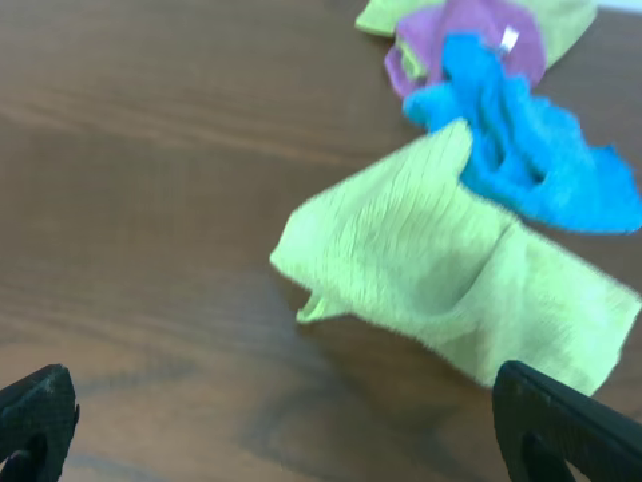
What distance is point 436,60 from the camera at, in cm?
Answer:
40.4
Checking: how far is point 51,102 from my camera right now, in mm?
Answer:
355
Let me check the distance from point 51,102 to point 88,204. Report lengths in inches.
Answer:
4.8
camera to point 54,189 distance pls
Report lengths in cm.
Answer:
30.8
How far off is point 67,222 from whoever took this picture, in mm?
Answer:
294
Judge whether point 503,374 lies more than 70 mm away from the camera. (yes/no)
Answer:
yes
